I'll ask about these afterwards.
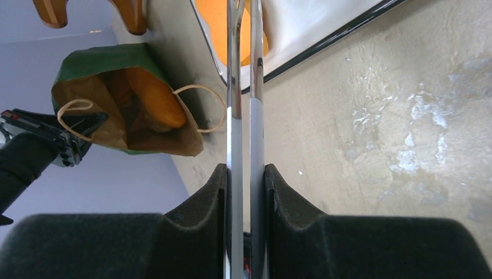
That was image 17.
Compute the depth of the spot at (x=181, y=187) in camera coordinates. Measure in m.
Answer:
The spot at (x=181, y=187) lies at roughly 0.839 metres from the camera.
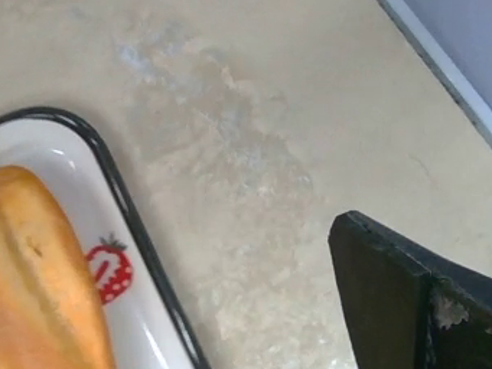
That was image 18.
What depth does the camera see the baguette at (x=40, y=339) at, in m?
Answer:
The baguette at (x=40, y=339) lies at roughly 0.289 metres from the camera.
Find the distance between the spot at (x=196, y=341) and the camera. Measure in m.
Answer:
The distance between the lens and the spot at (x=196, y=341) is 0.361 metres.
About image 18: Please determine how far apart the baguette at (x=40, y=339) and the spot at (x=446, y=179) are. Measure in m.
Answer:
From the baguette at (x=40, y=339) to the spot at (x=446, y=179) it is 0.261 metres.
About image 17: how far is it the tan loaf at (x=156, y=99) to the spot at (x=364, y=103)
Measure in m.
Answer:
The Euclidean distance from the tan loaf at (x=156, y=99) to the spot at (x=364, y=103) measures 0.398 metres.
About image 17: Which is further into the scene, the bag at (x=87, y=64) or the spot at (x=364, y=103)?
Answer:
Out of the bag at (x=87, y=64) and the spot at (x=364, y=103), the one further from the camera is the bag at (x=87, y=64).
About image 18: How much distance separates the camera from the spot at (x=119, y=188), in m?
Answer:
The range from the camera to the spot at (x=119, y=188) is 0.355 metres.
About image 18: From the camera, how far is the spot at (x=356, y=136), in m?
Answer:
Seen from the camera, the spot at (x=356, y=136) lies at a depth of 0.400 metres.
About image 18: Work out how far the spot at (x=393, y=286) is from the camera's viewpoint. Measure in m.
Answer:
The spot at (x=393, y=286) appears at a camera distance of 0.119 metres.
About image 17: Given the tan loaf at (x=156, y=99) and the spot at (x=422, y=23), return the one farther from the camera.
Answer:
Between the tan loaf at (x=156, y=99) and the spot at (x=422, y=23), the one lying at greater depth is the tan loaf at (x=156, y=99).
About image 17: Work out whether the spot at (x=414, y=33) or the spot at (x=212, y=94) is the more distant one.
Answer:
Comparing how far the spot at (x=414, y=33) and the spot at (x=212, y=94) are from the camera, the farther is the spot at (x=212, y=94).
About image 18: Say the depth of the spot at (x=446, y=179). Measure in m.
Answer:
The spot at (x=446, y=179) is at a depth of 0.407 metres.
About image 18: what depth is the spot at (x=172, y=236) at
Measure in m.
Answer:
The camera sees the spot at (x=172, y=236) at a depth of 0.367 metres.
